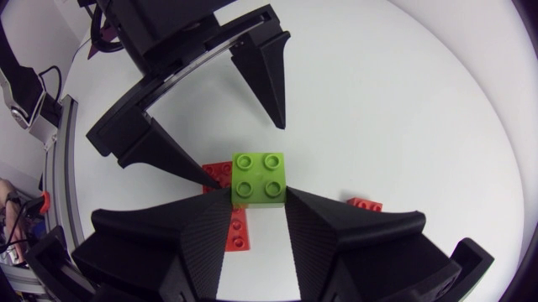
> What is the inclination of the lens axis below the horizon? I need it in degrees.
69 degrees
